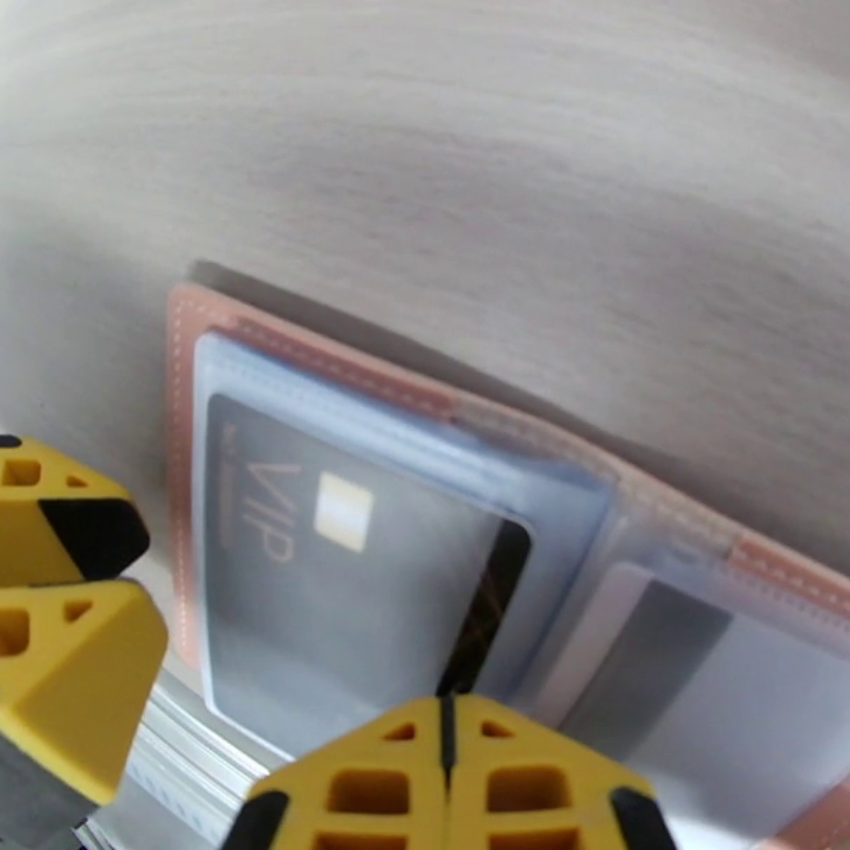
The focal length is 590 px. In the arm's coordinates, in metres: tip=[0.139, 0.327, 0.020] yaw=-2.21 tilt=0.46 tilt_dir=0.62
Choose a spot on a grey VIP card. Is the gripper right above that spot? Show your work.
Grey VIP card: pixel (320, 586)
Spot straight below the gripper: (499, 680)
Gap right in the picture: about -0.033 m
Gap up in the picture: about 0.017 m
Picture right, in the arm's axes = (cos(yaw), sin(yaw)) = (cos(-2.21), sin(-2.21)) = (-0.597, -0.803)
Picture up, in the arm's axes = (-sin(yaw), cos(yaw)) = (0.803, -0.597)
Move = gap right * picture right + gap up * picture up = -0.033 * (-0.597, -0.803) + 0.017 * (0.803, -0.597) = (0.033, 0.016) m
Goal = tip + move = (0.139, 0.327) + (0.033, 0.016) = (0.172, 0.343) m
Distance to move = sqrt(0.033^2 + 0.016^2) = 0.037 m
Lined up (within 0.02 m)? 0.037 >= 0.02, so no
